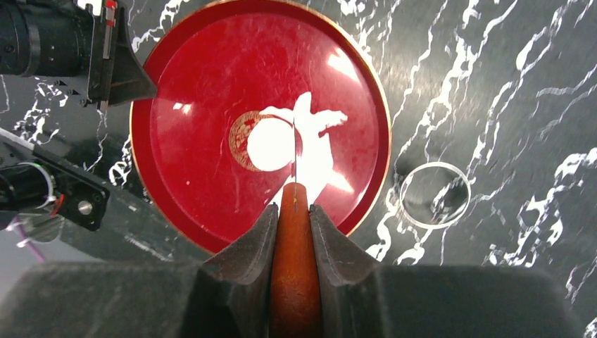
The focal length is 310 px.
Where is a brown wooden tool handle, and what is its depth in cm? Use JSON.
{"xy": [295, 298], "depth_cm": 8.6}
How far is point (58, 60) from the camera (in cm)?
24.2
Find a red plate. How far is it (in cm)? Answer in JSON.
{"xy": [255, 66], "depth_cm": 34.3}
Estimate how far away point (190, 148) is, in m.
0.379
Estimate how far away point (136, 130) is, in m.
0.370
